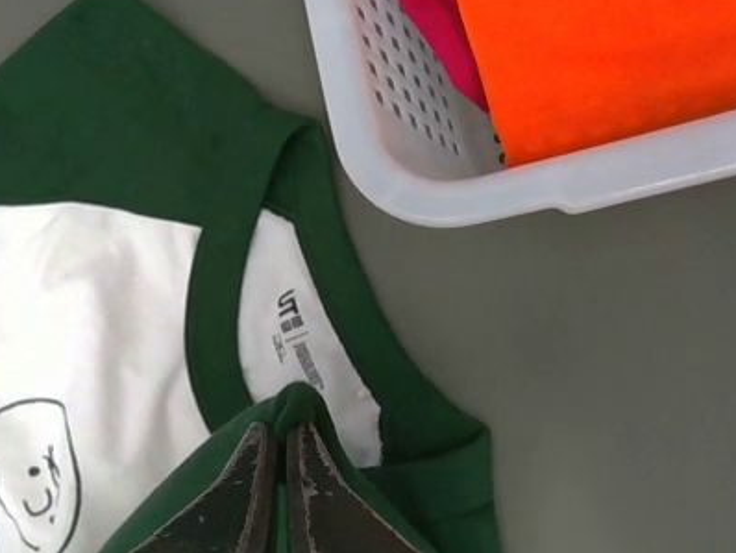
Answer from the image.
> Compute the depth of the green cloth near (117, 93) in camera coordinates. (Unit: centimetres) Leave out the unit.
37.4
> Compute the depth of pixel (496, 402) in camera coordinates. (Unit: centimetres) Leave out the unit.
31.0
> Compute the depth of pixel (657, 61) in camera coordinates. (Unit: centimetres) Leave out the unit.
24.0
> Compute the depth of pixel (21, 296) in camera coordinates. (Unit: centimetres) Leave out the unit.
36.2
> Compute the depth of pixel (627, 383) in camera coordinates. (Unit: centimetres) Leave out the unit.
30.0
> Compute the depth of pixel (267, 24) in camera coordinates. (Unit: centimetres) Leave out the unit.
36.8
